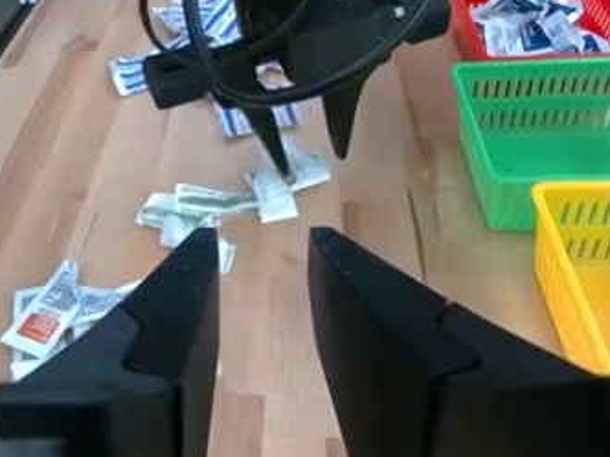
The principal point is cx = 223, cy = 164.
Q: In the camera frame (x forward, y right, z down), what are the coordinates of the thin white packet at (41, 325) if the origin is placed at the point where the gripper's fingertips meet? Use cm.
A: (23.2, -11.2, 7.7)
